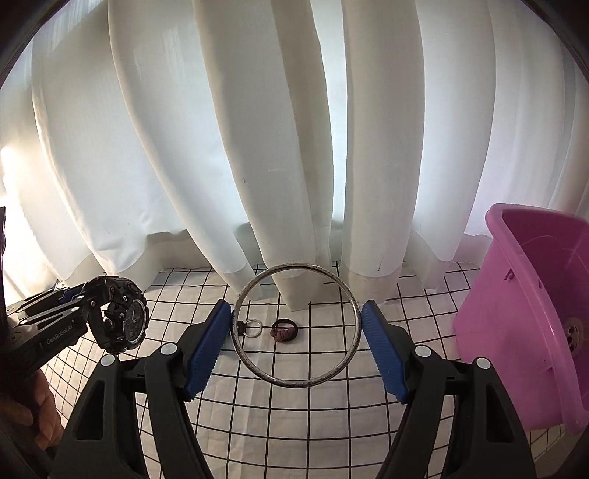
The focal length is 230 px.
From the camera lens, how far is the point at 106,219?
277mm

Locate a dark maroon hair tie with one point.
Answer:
(284, 331)

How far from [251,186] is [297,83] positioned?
10.3cm

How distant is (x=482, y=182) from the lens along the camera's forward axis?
0.23 meters

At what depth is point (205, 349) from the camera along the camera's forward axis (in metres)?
0.08

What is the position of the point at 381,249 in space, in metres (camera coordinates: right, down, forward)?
(0.094, -0.002, 0.238)

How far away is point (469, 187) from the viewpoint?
19.4cm

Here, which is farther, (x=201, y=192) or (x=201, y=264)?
(x=201, y=264)

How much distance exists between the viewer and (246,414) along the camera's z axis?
0.22m

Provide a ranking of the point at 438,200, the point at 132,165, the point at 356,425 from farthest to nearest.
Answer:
the point at 132,165, the point at 438,200, the point at 356,425

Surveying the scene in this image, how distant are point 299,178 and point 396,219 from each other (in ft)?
0.35

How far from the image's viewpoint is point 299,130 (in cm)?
18.6

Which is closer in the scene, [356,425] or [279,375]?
[356,425]

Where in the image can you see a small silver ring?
(254, 327)

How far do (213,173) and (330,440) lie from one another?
35.6 centimetres

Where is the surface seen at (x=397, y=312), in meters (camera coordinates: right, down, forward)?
(0.148, 0.090, 0.301)

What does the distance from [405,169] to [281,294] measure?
0.725 ft

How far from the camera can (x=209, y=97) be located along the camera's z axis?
0.716ft

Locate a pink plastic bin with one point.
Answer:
(515, 313)

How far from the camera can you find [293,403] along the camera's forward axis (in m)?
0.23

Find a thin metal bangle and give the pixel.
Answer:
(243, 299)
